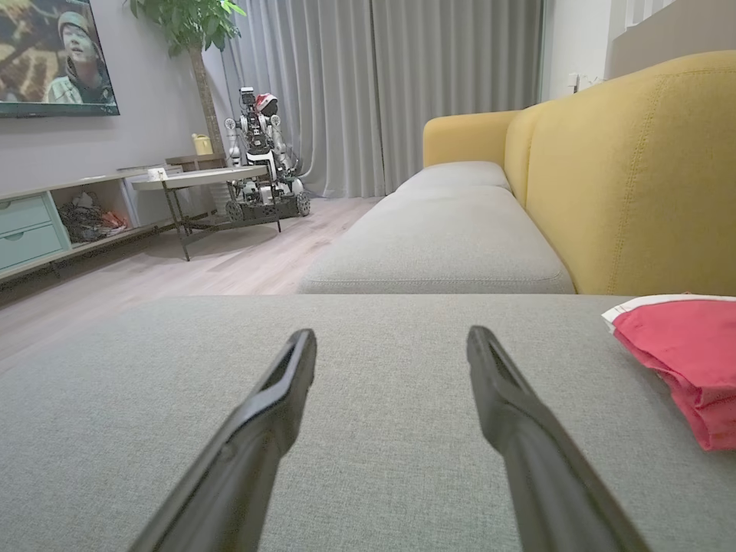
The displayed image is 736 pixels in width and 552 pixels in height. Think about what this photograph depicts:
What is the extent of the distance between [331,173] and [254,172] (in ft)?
5.841

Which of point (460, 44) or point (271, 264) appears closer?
point (271, 264)

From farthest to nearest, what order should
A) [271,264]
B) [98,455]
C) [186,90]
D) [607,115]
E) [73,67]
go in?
1. [186,90]
2. [73,67]
3. [271,264]
4. [607,115]
5. [98,455]

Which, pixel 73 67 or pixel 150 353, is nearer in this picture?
pixel 150 353

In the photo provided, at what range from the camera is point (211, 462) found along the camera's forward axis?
66 millimetres

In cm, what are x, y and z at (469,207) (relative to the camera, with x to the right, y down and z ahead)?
(30.4, -20.4, 113.8)

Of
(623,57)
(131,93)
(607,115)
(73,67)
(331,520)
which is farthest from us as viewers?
(131,93)

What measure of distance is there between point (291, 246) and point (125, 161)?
1.545m

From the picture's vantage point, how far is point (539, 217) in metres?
1.163

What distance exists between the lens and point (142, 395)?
372 millimetres

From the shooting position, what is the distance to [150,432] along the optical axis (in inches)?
12.71

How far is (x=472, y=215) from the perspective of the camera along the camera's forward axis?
3.412ft

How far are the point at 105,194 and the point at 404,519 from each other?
2948mm

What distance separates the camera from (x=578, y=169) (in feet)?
2.522

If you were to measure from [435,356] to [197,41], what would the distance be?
3897 millimetres

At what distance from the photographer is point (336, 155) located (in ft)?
13.418

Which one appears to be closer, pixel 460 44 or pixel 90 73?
pixel 90 73

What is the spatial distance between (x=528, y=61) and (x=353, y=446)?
391.7cm

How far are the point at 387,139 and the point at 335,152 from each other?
57.3 centimetres

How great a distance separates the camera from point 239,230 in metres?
2.967

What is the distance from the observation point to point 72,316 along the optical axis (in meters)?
1.668

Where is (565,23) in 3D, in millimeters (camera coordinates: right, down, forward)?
(1227, -1572, 2377)

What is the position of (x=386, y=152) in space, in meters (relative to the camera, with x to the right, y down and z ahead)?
(0.195, -1.247, 3.939)
